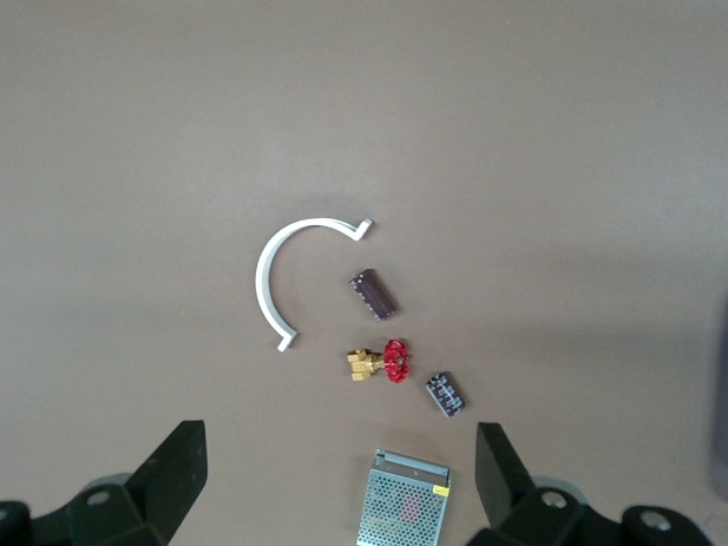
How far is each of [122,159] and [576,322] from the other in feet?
2.04

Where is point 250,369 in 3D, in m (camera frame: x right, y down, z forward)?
(-0.153, 0.131, 0.621)

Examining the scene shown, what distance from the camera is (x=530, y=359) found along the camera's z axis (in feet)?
1.81

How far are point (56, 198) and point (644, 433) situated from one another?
83.1cm

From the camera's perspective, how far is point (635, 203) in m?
0.51

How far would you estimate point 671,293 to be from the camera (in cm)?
51.4

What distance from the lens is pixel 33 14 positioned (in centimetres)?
61.9

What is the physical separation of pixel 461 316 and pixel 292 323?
0.22m

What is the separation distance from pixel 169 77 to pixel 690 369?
73.4 cm

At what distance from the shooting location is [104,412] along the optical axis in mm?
671

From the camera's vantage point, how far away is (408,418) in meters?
0.59

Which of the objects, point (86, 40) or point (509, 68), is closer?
point (509, 68)

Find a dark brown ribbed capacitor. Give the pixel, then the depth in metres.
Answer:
(373, 293), 0.554 metres

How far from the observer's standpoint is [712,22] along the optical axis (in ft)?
1.57

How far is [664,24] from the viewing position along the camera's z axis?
485mm

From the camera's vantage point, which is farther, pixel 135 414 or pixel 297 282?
pixel 135 414

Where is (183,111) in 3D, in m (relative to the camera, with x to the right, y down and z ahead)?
(-0.235, -0.210, 0.595)

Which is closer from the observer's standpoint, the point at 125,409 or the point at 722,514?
the point at 722,514
